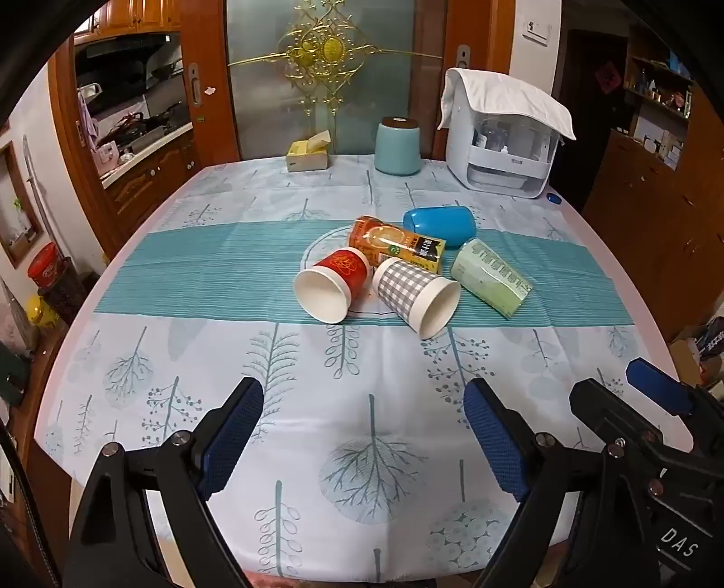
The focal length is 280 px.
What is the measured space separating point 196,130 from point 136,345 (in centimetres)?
73.7

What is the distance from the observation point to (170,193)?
1.35m

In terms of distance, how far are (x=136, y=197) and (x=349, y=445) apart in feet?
5.32

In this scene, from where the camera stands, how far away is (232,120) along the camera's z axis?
620 mm

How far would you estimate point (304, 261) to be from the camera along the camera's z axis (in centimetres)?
39.7

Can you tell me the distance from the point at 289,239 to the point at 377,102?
1.756 ft

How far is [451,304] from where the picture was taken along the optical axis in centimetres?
31.3

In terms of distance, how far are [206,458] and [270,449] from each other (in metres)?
0.19

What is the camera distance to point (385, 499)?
0.655ft

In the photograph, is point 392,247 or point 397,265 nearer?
point 397,265

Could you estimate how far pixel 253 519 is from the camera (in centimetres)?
17.9

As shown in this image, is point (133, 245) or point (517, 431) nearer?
point (517, 431)

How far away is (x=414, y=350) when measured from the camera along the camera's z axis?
0.30 meters

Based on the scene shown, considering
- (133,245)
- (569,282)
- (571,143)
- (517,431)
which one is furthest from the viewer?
(571,143)

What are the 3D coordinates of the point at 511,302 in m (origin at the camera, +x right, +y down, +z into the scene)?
(0.183, -0.005, 0.304)

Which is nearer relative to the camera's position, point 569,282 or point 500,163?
point 569,282

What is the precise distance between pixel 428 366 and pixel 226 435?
0.24 meters

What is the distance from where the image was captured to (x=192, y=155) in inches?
59.27

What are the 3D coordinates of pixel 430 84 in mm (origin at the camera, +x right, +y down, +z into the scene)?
(199, -632, 584)

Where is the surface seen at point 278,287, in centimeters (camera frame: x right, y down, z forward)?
(-11.0, -2.7, 36.2)

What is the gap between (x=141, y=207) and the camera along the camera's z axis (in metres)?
1.11

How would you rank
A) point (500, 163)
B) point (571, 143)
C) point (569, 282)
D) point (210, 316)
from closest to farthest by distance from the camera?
1. point (210, 316)
2. point (569, 282)
3. point (500, 163)
4. point (571, 143)

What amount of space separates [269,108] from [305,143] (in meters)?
0.19
